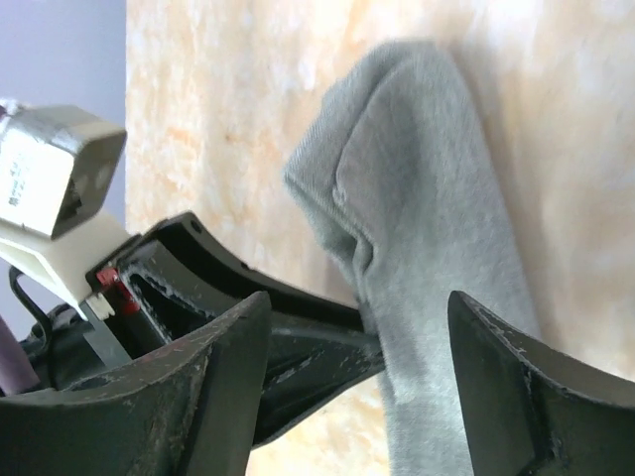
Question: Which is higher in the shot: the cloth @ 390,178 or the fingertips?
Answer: In the shot, the cloth @ 390,178 appears higher than the fingertips.

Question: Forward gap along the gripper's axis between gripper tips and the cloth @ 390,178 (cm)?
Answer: Around 5.1 cm forward.

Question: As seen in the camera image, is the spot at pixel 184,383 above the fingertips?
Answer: No.

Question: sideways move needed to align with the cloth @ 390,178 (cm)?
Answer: Roughly 1.2 cm right.

